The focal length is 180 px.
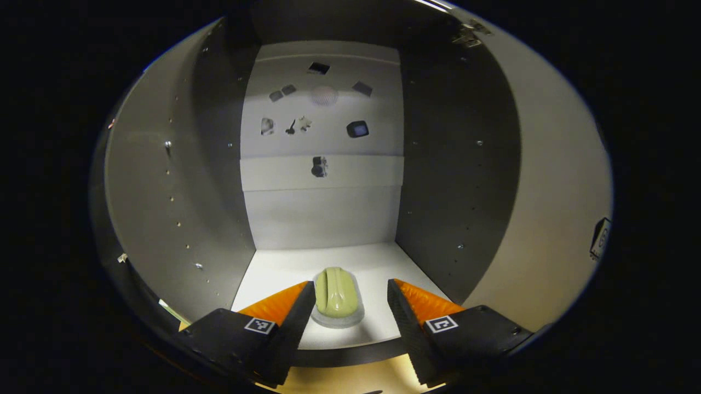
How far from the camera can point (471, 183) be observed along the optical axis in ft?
0.623

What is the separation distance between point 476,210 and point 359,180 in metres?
0.252

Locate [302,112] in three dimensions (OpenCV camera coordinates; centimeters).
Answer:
(-10.1, -21.1, 32.1)

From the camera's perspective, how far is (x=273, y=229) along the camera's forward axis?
1.226ft

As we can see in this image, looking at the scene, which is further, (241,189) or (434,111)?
(241,189)

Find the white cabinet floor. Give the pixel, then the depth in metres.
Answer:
(274, 268), 0.313 metres

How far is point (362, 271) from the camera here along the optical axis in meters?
0.323

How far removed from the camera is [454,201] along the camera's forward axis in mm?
227

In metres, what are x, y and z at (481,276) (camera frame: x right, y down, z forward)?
(0.167, 0.109, 0.154)

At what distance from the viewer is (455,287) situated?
202 millimetres

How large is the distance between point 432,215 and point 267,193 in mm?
335

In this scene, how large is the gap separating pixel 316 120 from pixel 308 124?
19mm

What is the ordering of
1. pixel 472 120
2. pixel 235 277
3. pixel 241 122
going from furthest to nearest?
pixel 241 122
pixel 235 277
pixel 472 120

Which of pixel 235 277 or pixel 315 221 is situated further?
pixel 315 221

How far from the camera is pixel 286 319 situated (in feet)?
0.267

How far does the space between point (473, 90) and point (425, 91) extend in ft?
0.417

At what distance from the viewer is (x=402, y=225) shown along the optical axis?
40.8cm

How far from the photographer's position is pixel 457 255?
215mm
